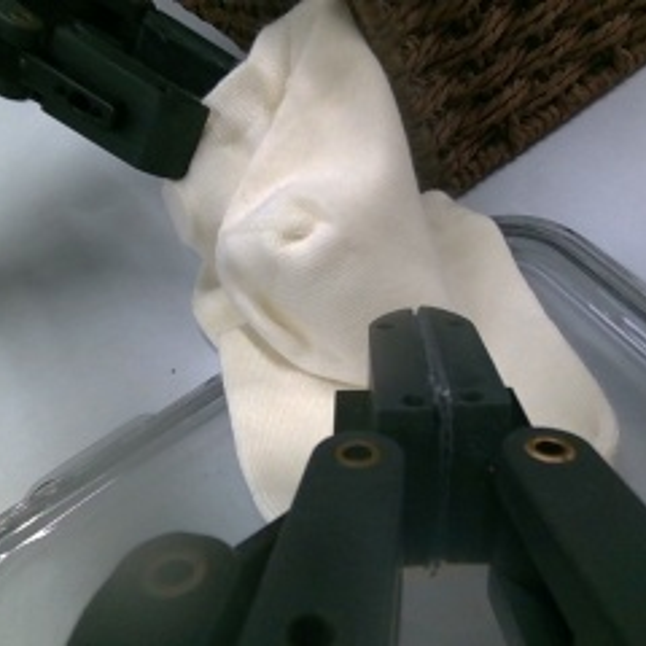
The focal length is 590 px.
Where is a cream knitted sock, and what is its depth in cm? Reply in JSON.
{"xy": [329, 246], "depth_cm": 11.1}
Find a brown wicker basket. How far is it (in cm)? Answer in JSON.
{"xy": [499, 65], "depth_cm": 16.4}
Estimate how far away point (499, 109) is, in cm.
17.3
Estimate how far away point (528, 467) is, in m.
0.064
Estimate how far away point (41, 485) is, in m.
0.169
